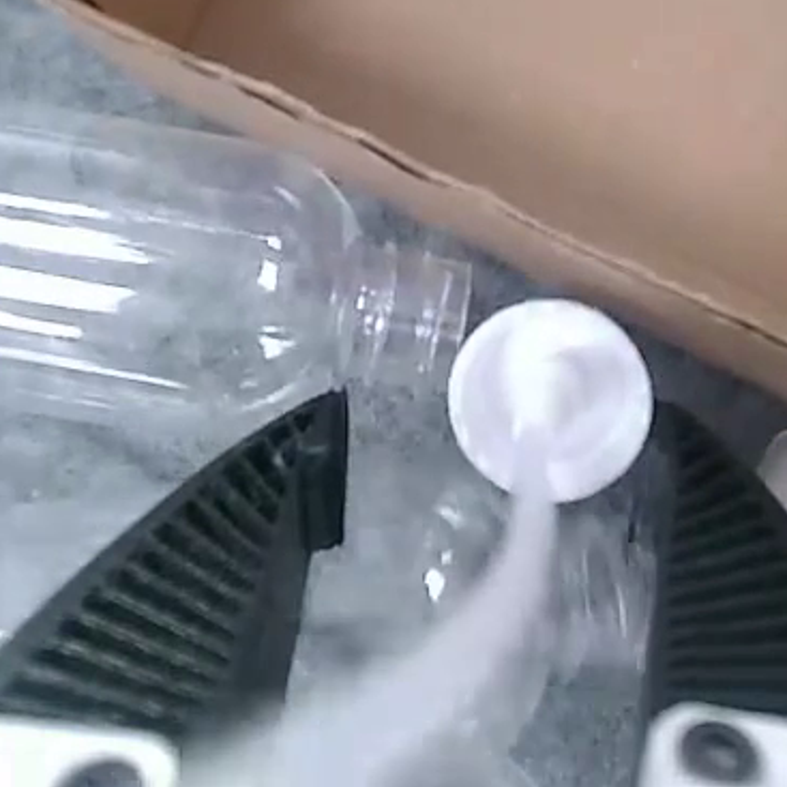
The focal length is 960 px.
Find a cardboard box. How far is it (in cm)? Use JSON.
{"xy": [730, 43], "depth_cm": 16.1}
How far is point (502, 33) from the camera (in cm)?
16.1
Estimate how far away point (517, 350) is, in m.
0.129
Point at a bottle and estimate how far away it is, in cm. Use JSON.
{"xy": [58, 264], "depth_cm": 15.8}
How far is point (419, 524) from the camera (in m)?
0.155
